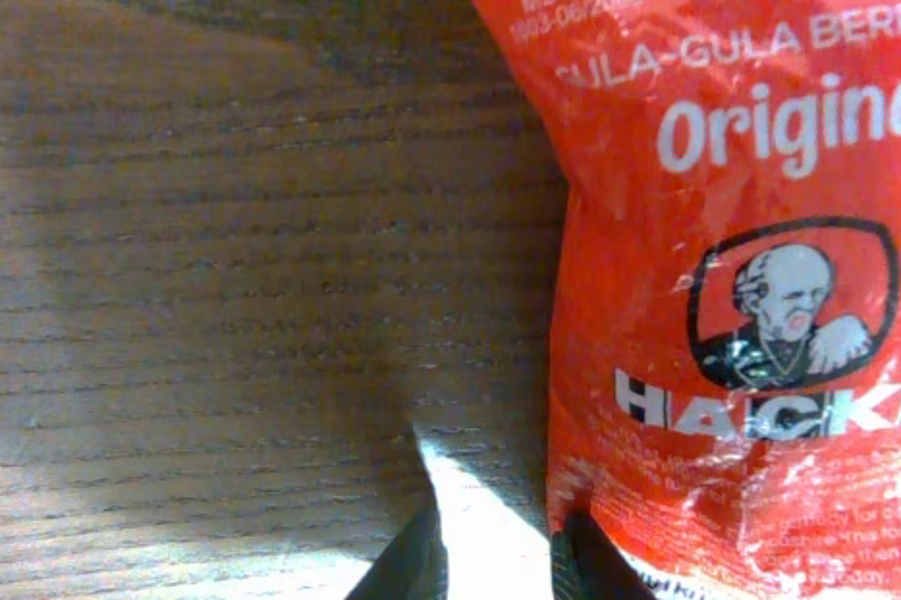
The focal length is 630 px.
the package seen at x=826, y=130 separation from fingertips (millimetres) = 71
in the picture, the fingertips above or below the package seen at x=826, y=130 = below
